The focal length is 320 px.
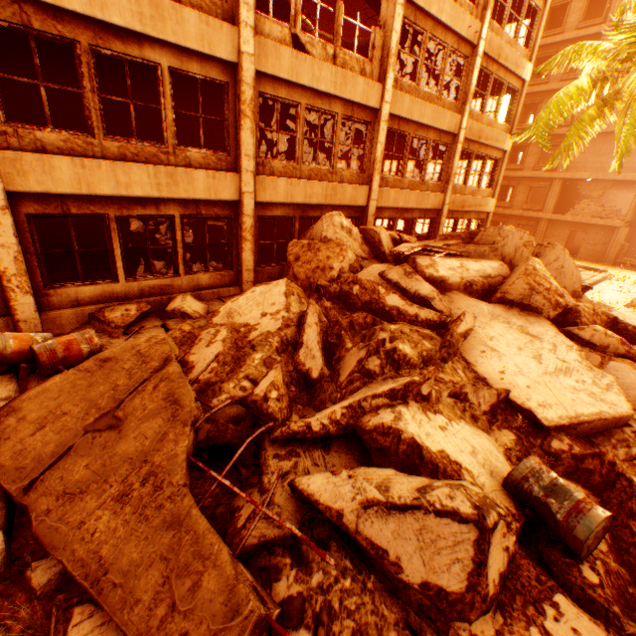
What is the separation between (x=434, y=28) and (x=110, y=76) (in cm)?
1086

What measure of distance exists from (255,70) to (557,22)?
33.7 metres

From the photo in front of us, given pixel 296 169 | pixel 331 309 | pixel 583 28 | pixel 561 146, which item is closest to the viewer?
pixel 331 309

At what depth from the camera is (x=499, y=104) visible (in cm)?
1492

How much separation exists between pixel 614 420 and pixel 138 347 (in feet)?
25.7

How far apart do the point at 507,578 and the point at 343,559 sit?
1.61 meters

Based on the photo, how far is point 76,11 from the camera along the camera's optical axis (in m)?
5.55

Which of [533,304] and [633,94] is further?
[633,94]

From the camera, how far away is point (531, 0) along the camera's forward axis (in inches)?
538

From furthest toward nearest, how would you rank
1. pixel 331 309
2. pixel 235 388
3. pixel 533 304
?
pixel 533 304
pixel 331 309
pixel 235 388

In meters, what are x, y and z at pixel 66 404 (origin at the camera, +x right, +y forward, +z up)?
(-2.86, 3.61, -0.99)

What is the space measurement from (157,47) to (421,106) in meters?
8.96

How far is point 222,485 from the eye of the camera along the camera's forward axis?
12.6ft

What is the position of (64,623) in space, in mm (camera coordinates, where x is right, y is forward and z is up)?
(-1952, 2445, -2350)

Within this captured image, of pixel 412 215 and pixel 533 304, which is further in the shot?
pixel 412 215

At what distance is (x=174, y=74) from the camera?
6.88 metres

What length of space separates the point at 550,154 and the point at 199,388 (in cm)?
4319

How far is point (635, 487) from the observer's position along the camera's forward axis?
12.9 ft

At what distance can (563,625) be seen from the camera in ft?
8.96

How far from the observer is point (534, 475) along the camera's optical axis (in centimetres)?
353

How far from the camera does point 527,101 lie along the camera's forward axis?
26.3m

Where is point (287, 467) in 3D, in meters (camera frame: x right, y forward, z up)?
(-0.34, 3.54, -1.67)

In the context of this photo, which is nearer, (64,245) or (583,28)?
(64,245)
